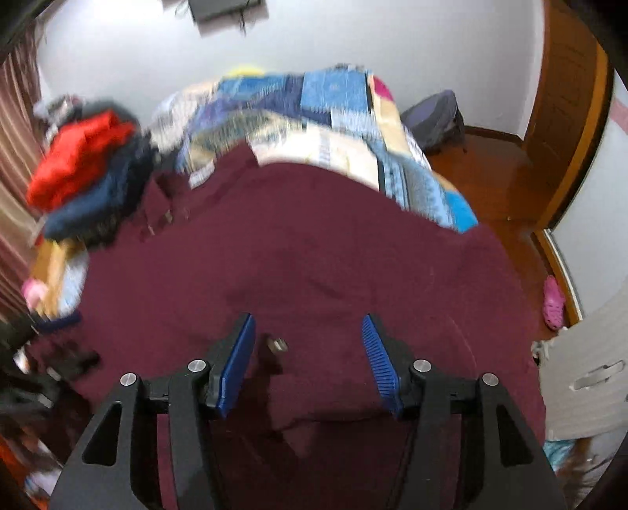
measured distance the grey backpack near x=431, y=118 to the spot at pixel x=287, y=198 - 1.294 m
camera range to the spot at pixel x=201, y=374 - 0.070 m
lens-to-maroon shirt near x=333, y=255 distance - 0.178 m
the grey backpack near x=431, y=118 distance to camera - 1.031 m
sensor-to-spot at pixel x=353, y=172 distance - 0.254 m
